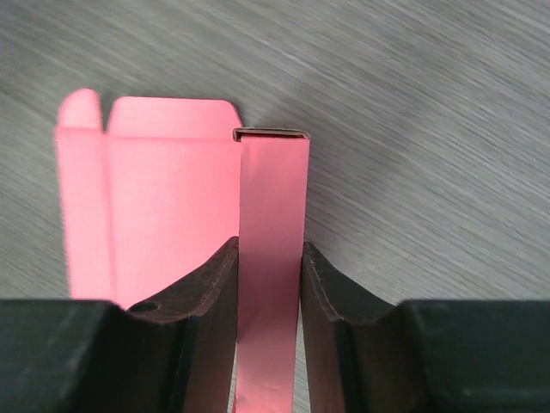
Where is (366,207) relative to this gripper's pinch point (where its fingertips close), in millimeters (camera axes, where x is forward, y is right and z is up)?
(42, 54, 17)

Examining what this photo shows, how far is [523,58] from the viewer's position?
0.164m

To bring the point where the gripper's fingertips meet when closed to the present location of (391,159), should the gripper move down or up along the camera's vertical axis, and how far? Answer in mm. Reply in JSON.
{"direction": "up", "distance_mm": 43}

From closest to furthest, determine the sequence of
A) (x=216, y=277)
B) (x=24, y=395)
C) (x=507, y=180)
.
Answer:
1. (x=24, y=395)
2. (x=216, y=277)
3. (x=507, y=180)

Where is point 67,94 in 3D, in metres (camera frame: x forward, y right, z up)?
(0.204, -0.128, 0.068)

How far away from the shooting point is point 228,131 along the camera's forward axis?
191 mm

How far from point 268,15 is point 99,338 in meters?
0.185

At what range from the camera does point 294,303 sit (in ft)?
0.422

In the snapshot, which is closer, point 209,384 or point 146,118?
point 209,384

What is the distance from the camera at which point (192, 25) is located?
18.5 cm

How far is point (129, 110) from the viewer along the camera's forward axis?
0.196m

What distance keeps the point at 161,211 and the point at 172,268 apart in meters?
0.036

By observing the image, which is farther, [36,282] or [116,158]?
[36,282]

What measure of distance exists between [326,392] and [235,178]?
13.6 centimetres

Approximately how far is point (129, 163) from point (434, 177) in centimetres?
17.5

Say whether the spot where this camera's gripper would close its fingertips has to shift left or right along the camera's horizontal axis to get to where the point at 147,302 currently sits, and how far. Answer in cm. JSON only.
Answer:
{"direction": "left", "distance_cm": 2.7}

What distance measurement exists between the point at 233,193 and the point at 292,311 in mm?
87

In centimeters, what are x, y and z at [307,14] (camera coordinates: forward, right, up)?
(17.5, 1.6, 10.0)

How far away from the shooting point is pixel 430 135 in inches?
7.01

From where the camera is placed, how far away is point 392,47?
172 mm

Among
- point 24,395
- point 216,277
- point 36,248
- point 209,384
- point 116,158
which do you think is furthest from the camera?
point 36,248

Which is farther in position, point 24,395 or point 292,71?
point 292,71

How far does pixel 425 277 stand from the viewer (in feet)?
0.636

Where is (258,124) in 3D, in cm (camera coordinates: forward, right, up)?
(19.1, -1.0, 4.6)

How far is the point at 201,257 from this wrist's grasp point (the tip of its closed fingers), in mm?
72

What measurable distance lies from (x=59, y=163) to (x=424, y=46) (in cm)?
22.2

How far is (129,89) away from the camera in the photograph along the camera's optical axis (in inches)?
7.76
